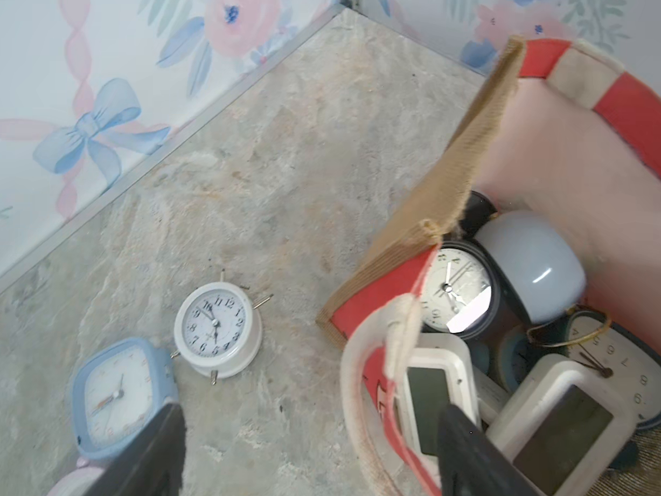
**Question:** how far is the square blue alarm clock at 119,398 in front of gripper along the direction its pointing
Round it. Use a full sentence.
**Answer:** Looking down the gripper's axis, the fingertips are behind the square blue alarm clock at 119,398 by 7 in.

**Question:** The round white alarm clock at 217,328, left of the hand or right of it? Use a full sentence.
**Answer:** Relative to the gripper, the round white alarm clock at 217,328 is on the left.

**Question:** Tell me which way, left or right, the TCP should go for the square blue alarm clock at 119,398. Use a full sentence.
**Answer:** Relative to the gripper, the square blue alarm clock at 119,398 is on the left.

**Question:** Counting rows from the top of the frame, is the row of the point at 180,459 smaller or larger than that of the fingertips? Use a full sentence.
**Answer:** The row number is larger for the point at 180,459.

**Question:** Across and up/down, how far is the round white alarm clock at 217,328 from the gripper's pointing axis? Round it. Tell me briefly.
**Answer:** You'd move 4 in left and 7 in down.

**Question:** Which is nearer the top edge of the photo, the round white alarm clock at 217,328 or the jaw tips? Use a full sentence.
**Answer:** The round white alarm clock at 217,328 is nearer the top of the photo than the jaw tips.

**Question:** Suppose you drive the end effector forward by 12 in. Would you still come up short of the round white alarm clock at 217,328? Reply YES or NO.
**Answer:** NO

